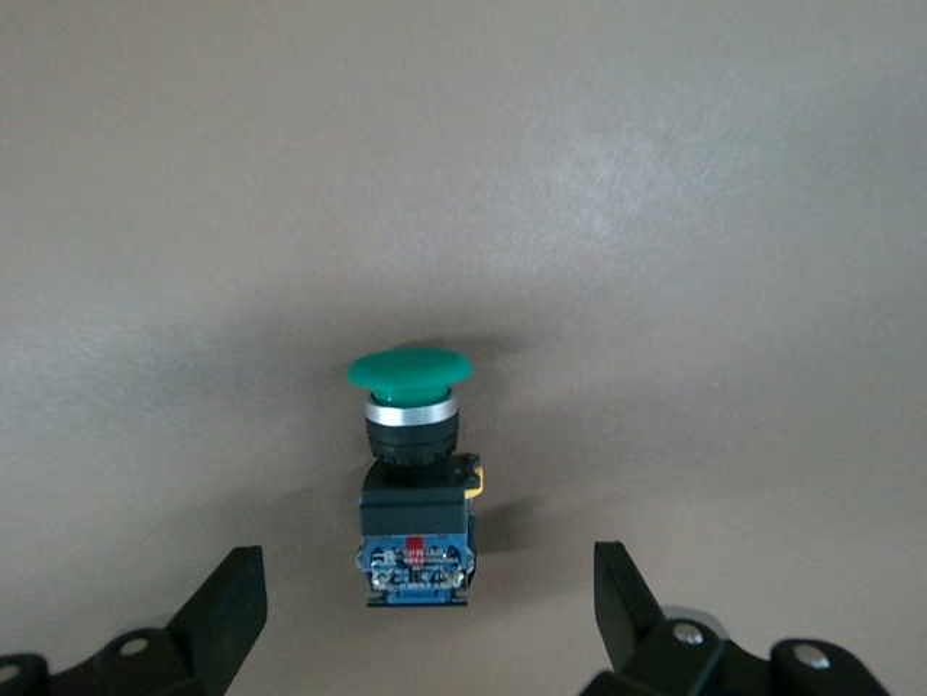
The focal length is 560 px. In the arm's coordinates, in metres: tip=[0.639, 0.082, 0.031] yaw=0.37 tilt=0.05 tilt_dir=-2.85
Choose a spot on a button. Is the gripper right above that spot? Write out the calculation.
Button: pixel (413, 450)
Going straight down, the gripper lands at: (434, 536)
Offset right in the picture: about -0.006 m
Offset up in the picture: about 0.027 m
Picture right, in the arm's axes = (cos(yaw), sin(yaw)) = (cos(0.37), sin(0.37)) = (0.932, 0.362)
Picture up, in the arm's axes = (-sin(yaw), cos(yaw)) = (-0.362, 0.932)
Move = offset right * picture right + offset up * picture up = -0.006 * (0.932, 0.362) + 0.027 * (-0.362, 0.932) = (-0.015, 0.023) m
Target = tip + move = (0.639, 0.082) + (-0.015, 0.023) = (0.624, 0.105) m
Distance to move = sqrt((-0.015)^2 + 0.023^2) = 0.027 m
Lined up (within 0.02 m)? 0.027 >= 0.02, so no
